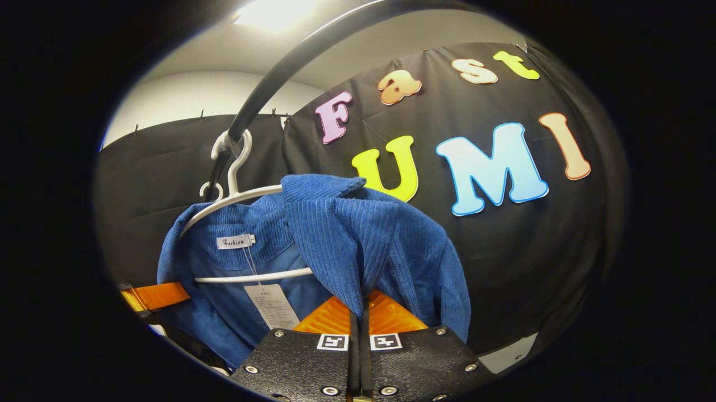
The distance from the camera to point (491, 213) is 0.48 m.
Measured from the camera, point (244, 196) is 0.16 m away.
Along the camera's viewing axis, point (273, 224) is 0.19 m out.
